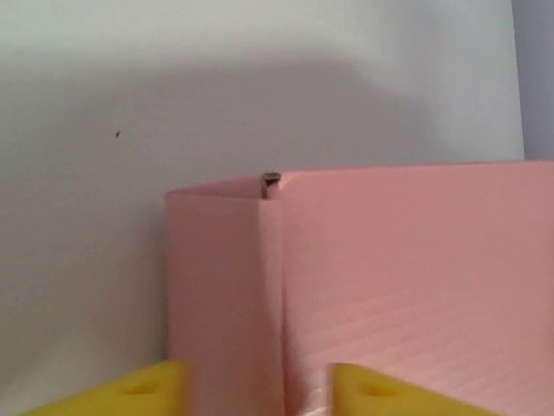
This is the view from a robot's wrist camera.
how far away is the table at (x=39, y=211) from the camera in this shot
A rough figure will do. 10 centimetres
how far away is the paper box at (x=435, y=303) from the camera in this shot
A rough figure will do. 13 centimetres
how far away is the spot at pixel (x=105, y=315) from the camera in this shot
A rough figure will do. 12 centimetres
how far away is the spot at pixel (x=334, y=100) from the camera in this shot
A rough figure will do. 22 centimetres
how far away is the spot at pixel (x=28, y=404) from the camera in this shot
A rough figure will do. 10 centimetres
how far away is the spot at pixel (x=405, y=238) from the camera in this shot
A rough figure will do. 12 centimetres
